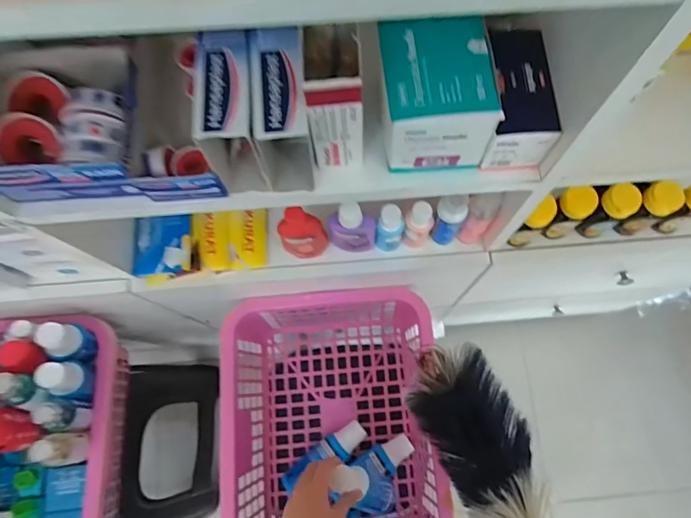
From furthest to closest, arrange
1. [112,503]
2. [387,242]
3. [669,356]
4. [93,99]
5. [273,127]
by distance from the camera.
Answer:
[669,356] → [112,503] → [387,242] → [93,99] → [273,127]

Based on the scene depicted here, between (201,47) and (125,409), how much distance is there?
26.62 inches

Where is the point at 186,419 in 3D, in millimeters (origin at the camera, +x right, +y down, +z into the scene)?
(-413, 425, 1239)

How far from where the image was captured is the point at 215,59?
353mm

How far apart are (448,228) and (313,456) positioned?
0.442 meters

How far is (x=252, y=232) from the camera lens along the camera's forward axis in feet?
2.082

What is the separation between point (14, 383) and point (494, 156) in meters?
0.635

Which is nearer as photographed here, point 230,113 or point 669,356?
point 230,113

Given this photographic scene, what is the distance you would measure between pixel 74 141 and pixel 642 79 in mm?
420

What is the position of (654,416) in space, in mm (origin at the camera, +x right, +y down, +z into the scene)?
(930, 474, 1289)

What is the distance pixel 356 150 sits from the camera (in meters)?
0.402

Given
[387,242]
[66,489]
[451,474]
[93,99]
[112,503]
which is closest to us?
[93,99]

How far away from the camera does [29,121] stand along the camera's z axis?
40.3 cm

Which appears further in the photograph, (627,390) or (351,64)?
(627,390)

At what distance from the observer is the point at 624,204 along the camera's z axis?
522 mm

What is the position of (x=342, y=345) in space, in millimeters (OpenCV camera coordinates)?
(-2, 154, 816)

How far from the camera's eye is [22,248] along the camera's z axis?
0.554m

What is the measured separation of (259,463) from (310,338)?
0.713 ft

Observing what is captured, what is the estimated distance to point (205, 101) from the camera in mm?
345

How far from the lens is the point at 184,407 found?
1242 millimetres

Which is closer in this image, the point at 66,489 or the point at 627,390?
the point at 66,489

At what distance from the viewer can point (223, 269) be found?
62.1cm

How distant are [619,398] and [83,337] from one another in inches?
57.20
